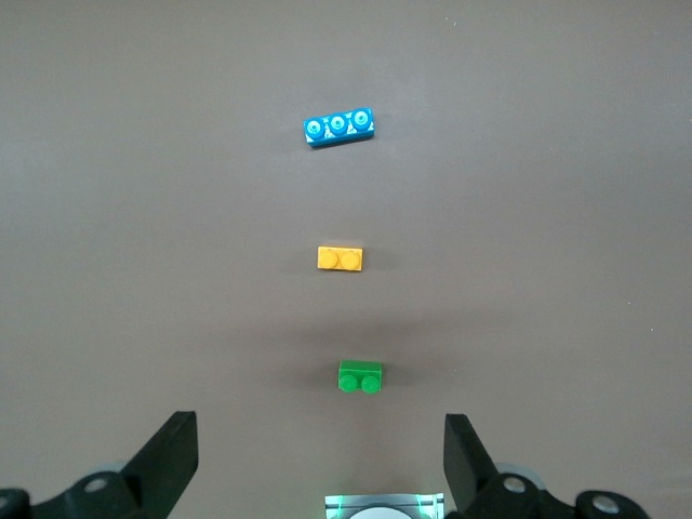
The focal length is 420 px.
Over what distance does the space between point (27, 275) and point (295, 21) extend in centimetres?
56.5

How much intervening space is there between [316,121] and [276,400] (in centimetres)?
43.0

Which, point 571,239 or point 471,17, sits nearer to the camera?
point 471,17

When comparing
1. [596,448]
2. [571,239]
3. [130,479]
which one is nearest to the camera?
[130,479]

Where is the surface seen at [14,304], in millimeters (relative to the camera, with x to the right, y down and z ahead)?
(-533, 64, 661)

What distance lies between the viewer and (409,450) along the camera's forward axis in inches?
26.54

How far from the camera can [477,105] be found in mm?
592

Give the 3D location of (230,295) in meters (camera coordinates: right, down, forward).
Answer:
(-0.183, 0.049, 0.647)

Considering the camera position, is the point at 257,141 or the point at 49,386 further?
the point at 49,386

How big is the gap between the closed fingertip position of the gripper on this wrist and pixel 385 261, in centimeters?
47.5

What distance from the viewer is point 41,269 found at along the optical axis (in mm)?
651

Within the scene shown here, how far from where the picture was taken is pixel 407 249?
0.626 m

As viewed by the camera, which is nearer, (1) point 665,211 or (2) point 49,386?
(1) point 665,211

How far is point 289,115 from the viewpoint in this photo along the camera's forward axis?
23.76 inches

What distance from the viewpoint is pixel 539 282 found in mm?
626

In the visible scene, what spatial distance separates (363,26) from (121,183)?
0.422m

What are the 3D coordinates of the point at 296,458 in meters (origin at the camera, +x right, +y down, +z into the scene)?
(-0.086, 0.319, 0.684)

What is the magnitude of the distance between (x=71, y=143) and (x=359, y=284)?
0.480 m

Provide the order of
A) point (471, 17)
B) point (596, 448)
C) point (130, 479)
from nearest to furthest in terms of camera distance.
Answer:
point (130, 479), point (471, 17), point (596, 448)

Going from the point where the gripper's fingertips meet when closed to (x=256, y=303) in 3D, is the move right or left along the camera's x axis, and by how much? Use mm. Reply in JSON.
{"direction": "left", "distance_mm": 132}

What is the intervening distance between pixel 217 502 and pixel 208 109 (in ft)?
2.082

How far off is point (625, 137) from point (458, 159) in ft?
0.777

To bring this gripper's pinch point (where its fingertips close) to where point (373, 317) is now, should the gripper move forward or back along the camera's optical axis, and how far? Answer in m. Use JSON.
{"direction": "forward", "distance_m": 0.479}

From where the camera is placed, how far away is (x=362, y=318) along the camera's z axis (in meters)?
0.644

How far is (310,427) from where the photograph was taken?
2.213ft

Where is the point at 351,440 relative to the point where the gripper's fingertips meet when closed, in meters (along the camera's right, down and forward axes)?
(0.014, 0.223, 0.511)

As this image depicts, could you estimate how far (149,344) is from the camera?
66.3 centimetres
